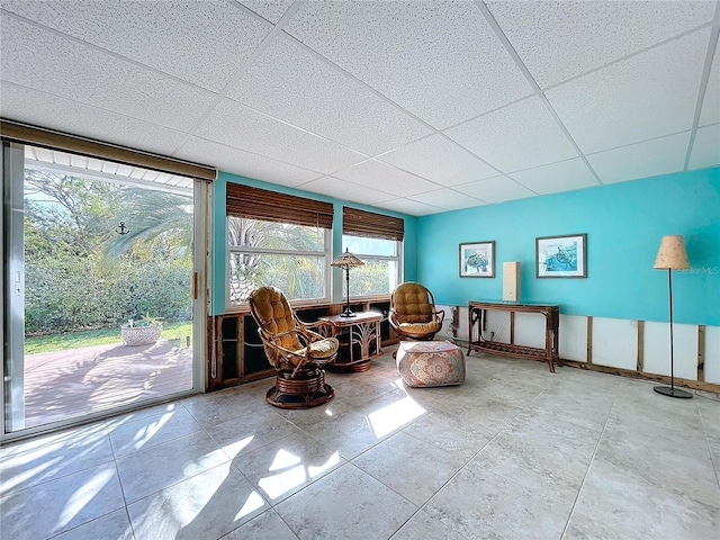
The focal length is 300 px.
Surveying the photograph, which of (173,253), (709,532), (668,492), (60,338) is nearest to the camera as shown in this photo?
(709,532)

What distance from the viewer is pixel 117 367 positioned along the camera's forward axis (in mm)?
2953

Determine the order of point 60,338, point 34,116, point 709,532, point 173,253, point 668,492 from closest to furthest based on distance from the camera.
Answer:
point 709,532, point 668,492, point 34,116, point 60,338, point 173,253

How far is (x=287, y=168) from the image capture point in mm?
3242

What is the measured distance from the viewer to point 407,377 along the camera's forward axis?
330 centimetres

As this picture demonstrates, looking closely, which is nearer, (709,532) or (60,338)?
(709,532)

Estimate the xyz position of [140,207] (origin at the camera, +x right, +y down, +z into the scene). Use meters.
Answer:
(-2.16, -0.61, 2.96)

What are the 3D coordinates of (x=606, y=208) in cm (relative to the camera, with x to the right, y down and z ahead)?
(316, -78, 385)

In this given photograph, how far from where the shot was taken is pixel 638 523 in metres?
1.50

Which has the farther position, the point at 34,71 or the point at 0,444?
the point at 0,444

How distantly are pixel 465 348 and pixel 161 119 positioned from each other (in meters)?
4.88

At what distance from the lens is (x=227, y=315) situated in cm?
338

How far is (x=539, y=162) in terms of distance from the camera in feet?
10.1

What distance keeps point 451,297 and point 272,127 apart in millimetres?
4210

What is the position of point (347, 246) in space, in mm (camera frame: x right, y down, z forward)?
(-204, -364, 4758)

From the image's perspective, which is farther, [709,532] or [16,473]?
[16,473]

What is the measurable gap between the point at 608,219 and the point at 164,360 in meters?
5.55

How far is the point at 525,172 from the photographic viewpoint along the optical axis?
134 inches

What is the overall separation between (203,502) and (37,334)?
6.74ft

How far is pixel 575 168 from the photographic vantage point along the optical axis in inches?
128

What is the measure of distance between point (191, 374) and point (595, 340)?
4942 millimetres

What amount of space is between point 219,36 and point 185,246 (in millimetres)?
2282

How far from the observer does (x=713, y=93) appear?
186cm
